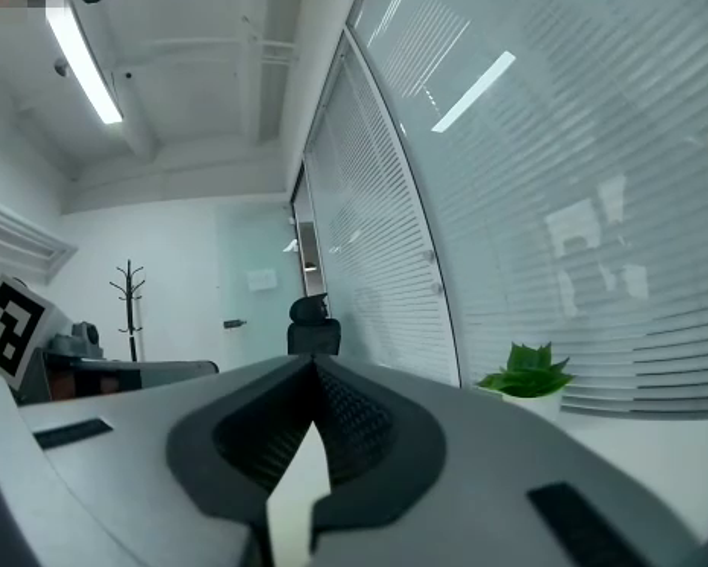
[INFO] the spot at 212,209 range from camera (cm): 215
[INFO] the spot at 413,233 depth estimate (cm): 74
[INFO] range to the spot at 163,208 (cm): 196
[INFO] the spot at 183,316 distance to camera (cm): 188
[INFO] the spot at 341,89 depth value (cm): 97
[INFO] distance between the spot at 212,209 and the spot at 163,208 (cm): 60
